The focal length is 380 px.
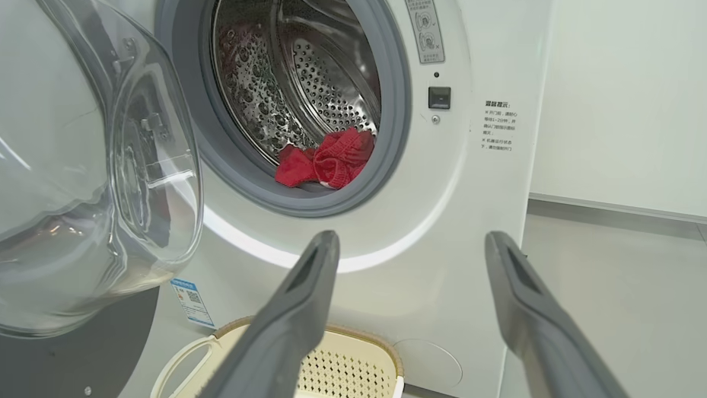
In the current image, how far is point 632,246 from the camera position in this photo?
2.902 ft

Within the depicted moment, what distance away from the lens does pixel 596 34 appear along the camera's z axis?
80.4cm

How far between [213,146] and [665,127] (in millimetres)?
959

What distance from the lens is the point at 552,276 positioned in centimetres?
80.5

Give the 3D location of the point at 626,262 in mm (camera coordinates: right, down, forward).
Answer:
(669, 151, 824)

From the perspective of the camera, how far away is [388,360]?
1.609 feet

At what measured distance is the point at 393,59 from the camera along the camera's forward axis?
0.378 m

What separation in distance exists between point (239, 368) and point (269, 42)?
0.855m

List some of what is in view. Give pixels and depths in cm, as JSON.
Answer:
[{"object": "clothes", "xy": [325, 158], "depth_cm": 55.1}, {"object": "white wall", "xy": [671, 49], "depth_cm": 74.5}]

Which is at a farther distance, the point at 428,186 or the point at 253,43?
the point at 253,43

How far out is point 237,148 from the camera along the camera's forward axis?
59.2cm

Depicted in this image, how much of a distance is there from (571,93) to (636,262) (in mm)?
445

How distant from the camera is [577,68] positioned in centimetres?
84.5

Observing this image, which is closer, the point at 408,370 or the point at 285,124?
the point at 408,370

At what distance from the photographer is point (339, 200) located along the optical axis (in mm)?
476

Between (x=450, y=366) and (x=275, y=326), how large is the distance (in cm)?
51.0

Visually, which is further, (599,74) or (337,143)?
(599,74)

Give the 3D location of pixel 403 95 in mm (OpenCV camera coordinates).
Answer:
(51, -105, 386)
